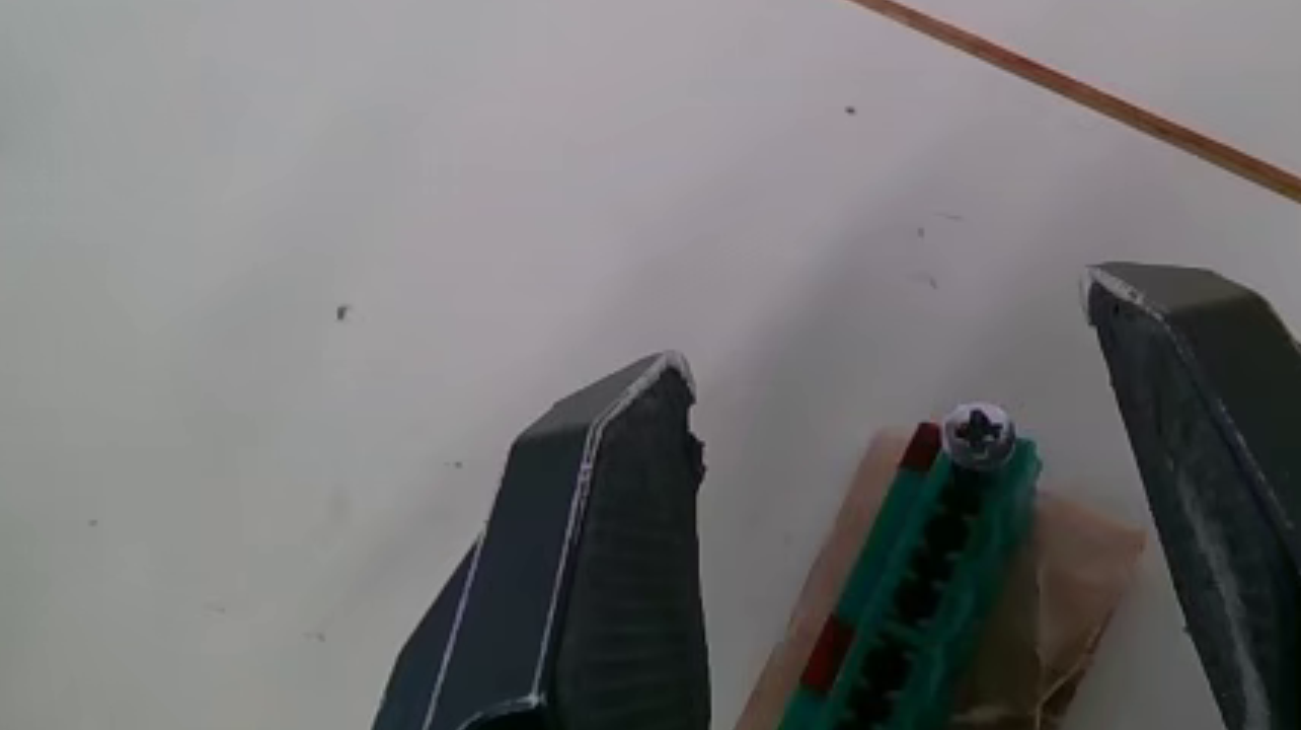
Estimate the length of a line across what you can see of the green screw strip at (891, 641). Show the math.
Physical size ≈ 1.3 cm
Opposite edges: (832, 615), (962, 673)
Size in pixels = √((962 − 832)² + (673 − 615)²) = 142 px
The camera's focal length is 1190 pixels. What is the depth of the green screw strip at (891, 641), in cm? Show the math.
Distance = focal length × physical size / size in pixels = 1190 × 1.3 / 142 = 10.9 cm
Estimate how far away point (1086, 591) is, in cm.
11.6
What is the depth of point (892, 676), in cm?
10.4
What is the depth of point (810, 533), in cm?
12.8
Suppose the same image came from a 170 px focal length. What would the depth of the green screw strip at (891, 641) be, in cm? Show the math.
Distance = focal length × physical size / size in pixels = 170 × 1.3 / 142 = 1.6 cm
